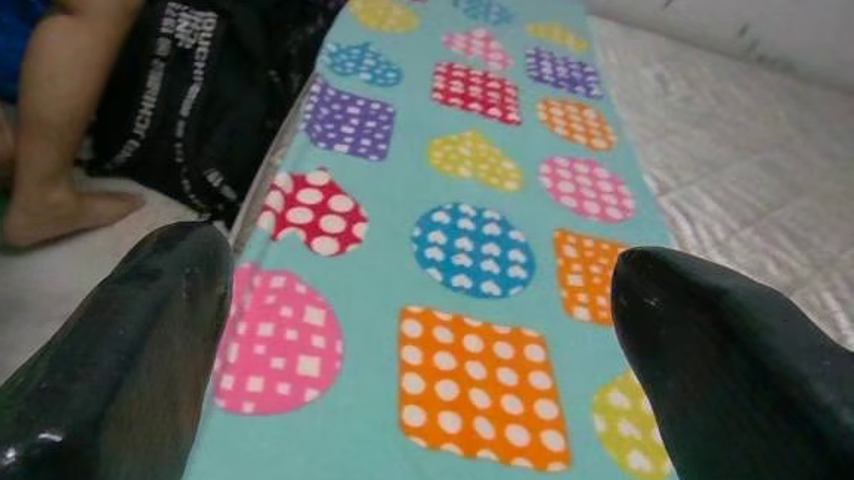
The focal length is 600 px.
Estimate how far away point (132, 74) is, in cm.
104.2
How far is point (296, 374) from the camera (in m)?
0.452
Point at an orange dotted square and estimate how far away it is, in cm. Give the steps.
Position in the image: (477, 389)
Opposite edges: (399, 374), (560, 403)
Size in pixels = √((560 − 399)² + (403 − 374)²) = 164 px
Actual size ≈ 13.5 cm
Depth = focal length × actual size / size in pixels = 600 × 13.5 / 164 = 49.4 cm
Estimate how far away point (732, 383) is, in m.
0.071
